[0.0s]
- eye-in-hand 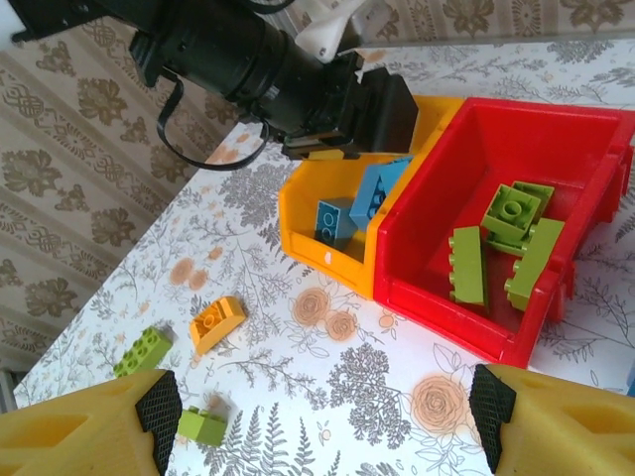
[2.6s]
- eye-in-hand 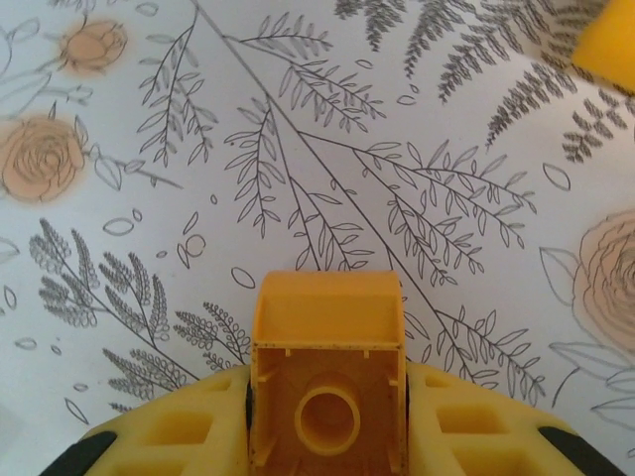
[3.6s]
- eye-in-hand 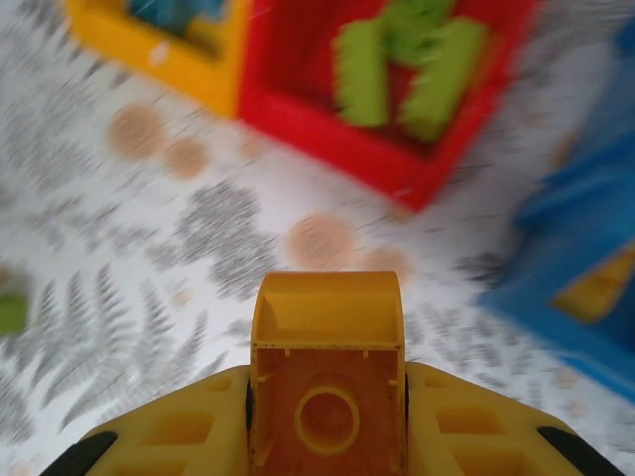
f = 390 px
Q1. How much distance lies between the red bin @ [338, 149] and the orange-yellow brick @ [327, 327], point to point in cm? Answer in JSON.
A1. {"result_cm": 14.5}

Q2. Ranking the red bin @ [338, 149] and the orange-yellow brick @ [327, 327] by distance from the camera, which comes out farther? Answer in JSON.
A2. {"result": "red bin"}

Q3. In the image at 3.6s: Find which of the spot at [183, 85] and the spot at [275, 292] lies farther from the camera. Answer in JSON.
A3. {"result": "spot at [183, 85]"}

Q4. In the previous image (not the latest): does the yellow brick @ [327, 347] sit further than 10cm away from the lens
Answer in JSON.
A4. {"result": false}

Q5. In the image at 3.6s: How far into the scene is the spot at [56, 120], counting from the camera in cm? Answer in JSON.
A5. {"result_cm": 26.5}

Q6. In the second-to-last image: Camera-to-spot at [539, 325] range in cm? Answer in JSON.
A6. {"result_cm": 9.9}

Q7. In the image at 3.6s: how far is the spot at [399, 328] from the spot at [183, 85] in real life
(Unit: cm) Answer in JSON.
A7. {"result_cm": 20.7}

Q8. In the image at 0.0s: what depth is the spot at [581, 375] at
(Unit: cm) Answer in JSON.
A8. {"result_cm": 24.6}

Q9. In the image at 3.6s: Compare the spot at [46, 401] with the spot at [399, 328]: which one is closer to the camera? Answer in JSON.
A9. {"result": "spot at [399, 328]"}

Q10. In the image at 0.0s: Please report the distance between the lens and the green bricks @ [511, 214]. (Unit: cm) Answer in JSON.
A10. {"result_cm": 30.0}

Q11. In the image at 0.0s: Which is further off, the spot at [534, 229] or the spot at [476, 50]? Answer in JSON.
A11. {"result": "spot at [476, 50]"}

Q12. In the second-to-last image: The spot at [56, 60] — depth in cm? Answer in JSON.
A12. {"result_cm": 12.1}

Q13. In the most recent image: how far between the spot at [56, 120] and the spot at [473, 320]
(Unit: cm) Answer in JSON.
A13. {"result_cm": 30.5}

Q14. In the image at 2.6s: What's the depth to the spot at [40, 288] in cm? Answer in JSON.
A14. {"result_cm": 10.9}

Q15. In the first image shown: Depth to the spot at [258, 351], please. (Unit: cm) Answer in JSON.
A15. {"result_cm": 37.8}

